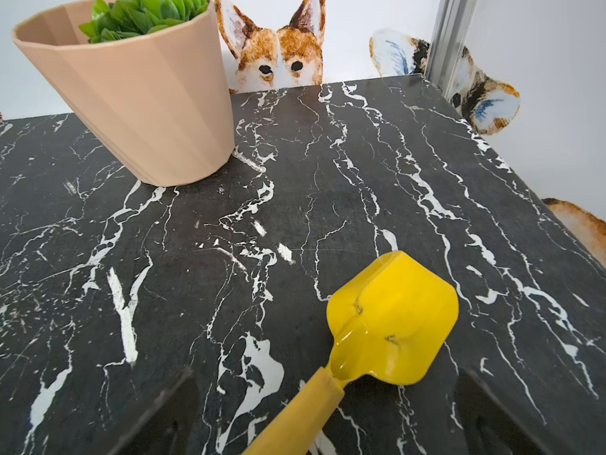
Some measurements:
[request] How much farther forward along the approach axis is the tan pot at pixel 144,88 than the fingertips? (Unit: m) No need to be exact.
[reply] 0.14 m
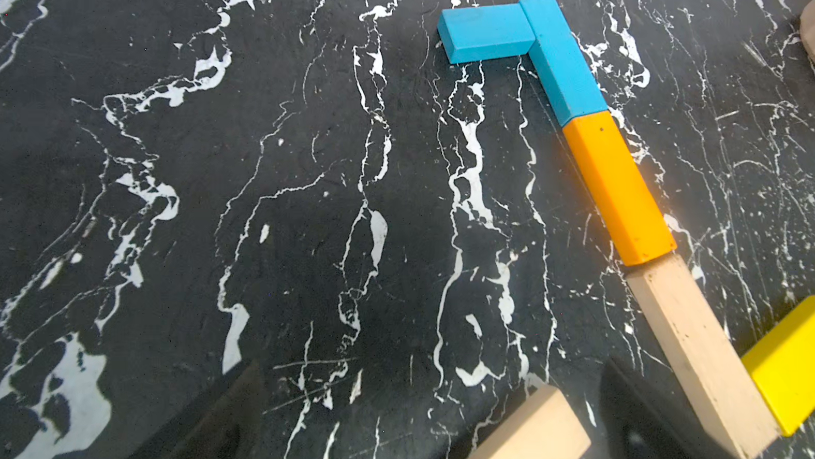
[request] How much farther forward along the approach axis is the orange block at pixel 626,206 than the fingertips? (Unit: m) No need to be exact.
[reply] 0.11 m
